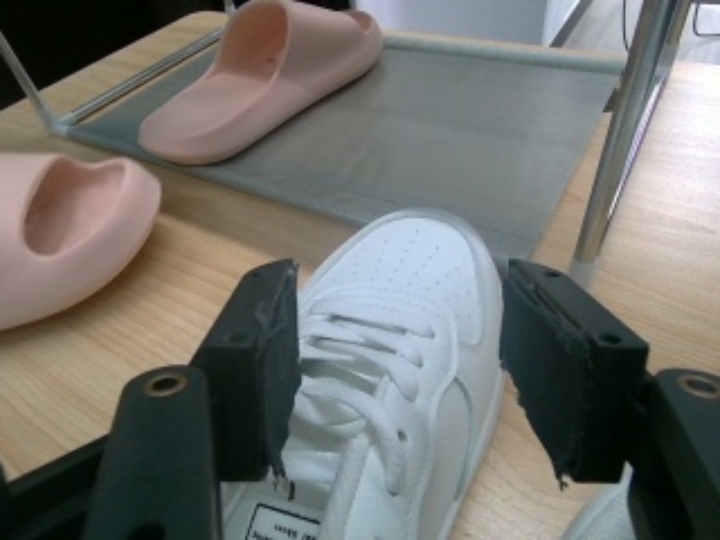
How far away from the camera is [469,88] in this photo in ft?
1.368

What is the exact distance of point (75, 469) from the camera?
0.063 m

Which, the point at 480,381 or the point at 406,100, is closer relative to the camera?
the point at 480,381

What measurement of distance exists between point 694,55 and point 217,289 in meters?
1.960

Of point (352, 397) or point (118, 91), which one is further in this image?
point (118, 91)

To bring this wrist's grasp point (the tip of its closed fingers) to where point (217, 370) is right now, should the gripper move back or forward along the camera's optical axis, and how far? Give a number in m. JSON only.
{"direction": "back", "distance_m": 0.040}

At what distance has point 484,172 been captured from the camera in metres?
0.336

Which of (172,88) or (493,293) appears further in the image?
(172,88)

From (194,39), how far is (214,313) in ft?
1.459

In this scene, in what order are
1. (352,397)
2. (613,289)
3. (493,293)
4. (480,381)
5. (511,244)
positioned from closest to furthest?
(352,397)
(480,381)
(493,293)
(613,289)
(511,244)

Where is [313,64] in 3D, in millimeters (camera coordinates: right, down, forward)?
(-39, -174, 411)

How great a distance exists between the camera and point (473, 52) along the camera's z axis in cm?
46.1

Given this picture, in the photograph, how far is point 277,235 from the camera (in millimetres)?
320

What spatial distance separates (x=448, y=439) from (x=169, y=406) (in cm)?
10.7

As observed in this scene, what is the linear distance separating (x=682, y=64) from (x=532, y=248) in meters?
0.267

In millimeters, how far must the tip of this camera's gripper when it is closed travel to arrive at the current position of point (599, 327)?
47

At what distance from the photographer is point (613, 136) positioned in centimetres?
19.0

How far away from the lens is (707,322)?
0.238m

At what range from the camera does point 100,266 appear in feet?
0.936

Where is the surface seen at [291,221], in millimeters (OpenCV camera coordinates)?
(-46, -32, 329)

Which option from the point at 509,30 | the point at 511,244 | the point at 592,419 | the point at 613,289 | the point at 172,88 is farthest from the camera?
the point at 509,30

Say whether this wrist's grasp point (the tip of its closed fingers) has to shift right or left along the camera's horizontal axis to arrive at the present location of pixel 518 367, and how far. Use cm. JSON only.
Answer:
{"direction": "right", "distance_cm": 2.2}

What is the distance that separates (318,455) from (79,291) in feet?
0.704

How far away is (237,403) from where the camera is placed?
0.073 m

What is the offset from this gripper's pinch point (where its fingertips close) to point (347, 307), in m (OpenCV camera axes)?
(-0.013, 0.007, 0.067)

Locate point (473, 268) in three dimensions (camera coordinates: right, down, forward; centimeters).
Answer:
(4.8, 0.0, 20.8)

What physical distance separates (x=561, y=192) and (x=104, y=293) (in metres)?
0.295
